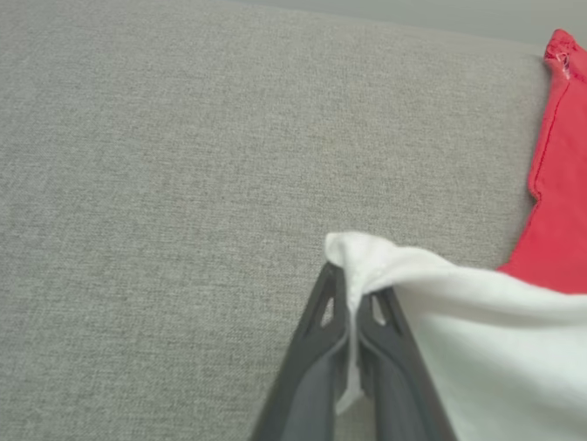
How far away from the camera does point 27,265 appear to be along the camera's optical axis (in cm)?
17.9

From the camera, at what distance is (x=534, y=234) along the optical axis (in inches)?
7.63

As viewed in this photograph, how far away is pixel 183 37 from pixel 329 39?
105 mm

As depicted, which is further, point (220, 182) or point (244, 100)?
point (244, 100)

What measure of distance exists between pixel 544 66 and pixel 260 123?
0.24m

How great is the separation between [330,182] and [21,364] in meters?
0.15

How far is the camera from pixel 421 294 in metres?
0.09

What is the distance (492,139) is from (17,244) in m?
0.25

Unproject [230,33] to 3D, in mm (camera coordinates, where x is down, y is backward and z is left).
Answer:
(-136, -321, 45)

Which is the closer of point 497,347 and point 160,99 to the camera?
point 497,347

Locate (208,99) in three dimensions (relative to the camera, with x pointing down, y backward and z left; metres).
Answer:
(-0.070, -0.256, 0.048)

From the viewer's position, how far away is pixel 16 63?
0.28m

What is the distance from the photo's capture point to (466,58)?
0.32 metres

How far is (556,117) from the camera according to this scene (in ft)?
0.86

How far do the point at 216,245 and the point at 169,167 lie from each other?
0.180 feet

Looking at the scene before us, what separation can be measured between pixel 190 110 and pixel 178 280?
0.11 metres

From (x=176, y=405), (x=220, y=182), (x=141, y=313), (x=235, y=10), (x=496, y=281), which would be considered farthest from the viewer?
(x=235, y=10)

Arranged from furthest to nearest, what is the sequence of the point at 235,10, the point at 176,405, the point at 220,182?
the point at 235,10
the point at 220,182
the point at 176,405

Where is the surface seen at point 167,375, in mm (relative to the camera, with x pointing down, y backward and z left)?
(55, -152, 44)

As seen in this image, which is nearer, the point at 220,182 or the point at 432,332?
the point at 432,332

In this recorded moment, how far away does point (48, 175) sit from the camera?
21.1cm

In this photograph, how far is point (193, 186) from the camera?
20.9cm

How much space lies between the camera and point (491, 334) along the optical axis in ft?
0.32
